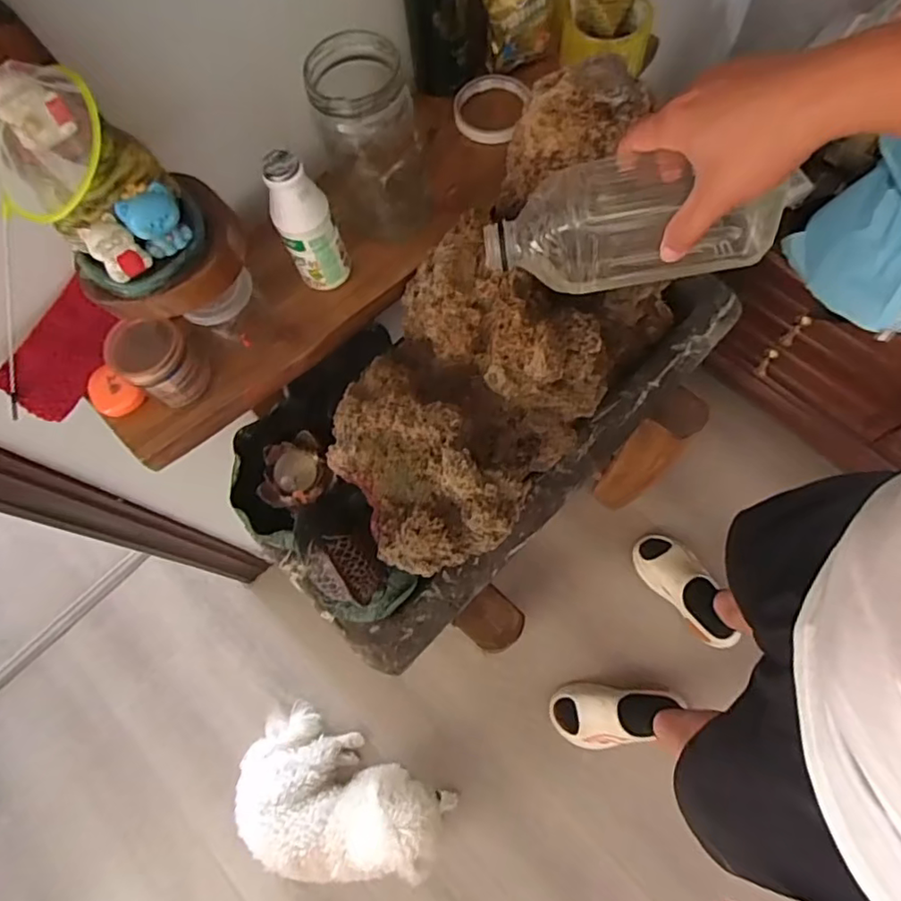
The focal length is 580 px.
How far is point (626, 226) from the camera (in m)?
0.43
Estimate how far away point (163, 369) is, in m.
0.49
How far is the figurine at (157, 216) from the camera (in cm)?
41.0
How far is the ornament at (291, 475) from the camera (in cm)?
69.3
